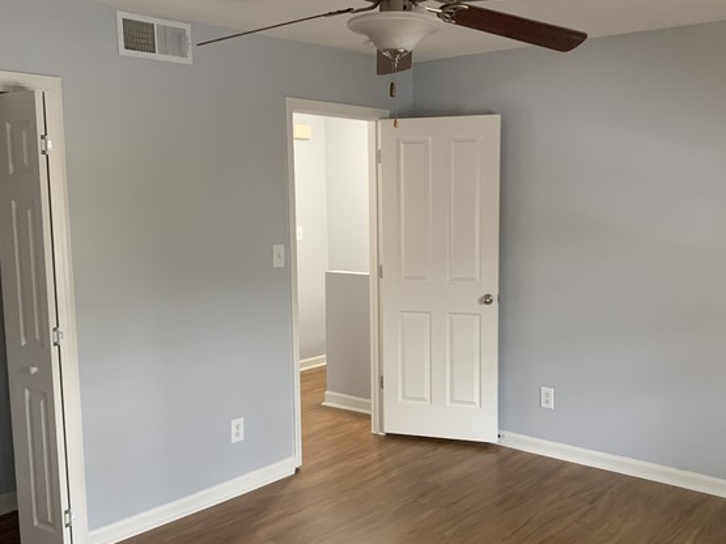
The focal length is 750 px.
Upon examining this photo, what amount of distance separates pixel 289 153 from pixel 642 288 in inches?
83.0

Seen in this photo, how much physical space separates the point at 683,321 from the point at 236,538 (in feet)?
8.44

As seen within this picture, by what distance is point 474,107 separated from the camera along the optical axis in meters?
4.75

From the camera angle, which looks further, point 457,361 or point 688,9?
point 457,361

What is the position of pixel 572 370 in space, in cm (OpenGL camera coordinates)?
(126, -59, -442)

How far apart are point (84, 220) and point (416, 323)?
7.25 feet

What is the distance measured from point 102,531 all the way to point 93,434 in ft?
1.53

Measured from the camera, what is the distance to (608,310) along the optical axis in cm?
424

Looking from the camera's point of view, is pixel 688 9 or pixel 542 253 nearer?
pixel 688 9

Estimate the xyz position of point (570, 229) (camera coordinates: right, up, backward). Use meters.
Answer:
(1.22, 0.25, -4.37)

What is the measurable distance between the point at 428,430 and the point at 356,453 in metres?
0.51

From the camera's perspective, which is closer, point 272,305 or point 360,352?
point 272,305

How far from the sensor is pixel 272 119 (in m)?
4.17

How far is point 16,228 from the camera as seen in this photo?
3197 mm

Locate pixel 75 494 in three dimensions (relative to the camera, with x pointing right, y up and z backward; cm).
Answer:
(-121, -94, -321)

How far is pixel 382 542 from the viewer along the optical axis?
347 cm

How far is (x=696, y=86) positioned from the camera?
3.83 m

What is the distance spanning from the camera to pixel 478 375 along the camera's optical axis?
4709mm

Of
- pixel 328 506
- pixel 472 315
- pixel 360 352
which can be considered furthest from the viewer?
pixel 360 352

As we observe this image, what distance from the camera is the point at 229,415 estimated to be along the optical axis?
4.06 m

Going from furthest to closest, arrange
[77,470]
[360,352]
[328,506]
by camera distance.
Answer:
[360,352]
[328,506]
[77,470]

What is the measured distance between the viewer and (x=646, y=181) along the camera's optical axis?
4.04 meters

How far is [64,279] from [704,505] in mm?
3263
